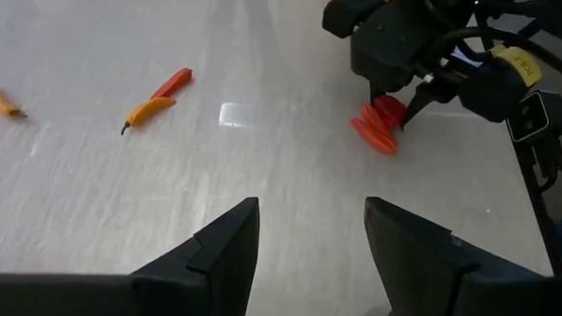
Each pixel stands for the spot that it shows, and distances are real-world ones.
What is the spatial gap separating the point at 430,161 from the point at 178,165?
10.36 inches

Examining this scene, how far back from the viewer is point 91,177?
297mm

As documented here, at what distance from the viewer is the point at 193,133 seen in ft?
1.057

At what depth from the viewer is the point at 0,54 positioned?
35.3 cm

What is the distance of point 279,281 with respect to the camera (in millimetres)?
266

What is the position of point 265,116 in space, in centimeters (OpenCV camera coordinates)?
(-1.7, -4.6, 33.5)

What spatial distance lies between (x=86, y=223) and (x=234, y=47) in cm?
24.8

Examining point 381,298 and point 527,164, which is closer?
point 381,298

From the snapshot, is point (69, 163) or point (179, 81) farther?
point (179, 81)

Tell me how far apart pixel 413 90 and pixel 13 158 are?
0.434 m

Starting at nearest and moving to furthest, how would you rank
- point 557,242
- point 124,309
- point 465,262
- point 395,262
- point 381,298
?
point 124,309 < point 465,262 < point 395,262 < point 381,298 < point 557,242

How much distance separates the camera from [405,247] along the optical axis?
0.251 ft

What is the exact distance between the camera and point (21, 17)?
378 millimetres

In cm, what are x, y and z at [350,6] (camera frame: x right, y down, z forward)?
(6.4, -14.0, 28.1)

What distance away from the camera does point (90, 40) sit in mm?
367

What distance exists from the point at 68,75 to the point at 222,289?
38.0 cm

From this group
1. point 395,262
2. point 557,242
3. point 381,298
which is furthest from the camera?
point 557,242

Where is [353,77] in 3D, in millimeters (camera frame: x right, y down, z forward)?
(87, -96, 363)

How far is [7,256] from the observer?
0.263 meters

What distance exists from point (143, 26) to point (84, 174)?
7.83 inches

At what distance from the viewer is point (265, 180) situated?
304mm

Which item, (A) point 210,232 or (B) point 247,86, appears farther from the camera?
(B) point 247,86

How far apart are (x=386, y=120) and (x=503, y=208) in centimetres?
14.6
